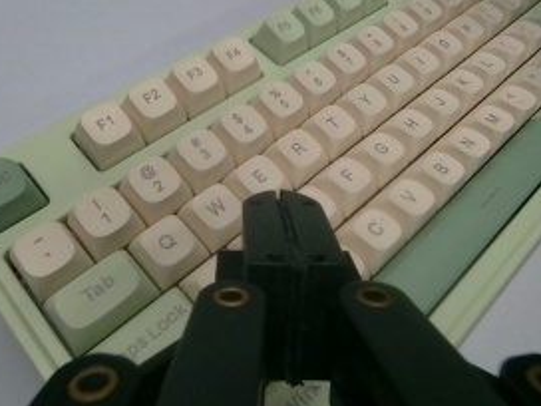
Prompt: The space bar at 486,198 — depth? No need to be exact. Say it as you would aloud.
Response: Fifteen centimetres.

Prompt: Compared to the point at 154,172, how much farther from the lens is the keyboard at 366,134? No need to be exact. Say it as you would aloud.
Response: Three centimetres.

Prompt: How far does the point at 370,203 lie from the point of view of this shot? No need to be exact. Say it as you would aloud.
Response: Fifteen centimetres.

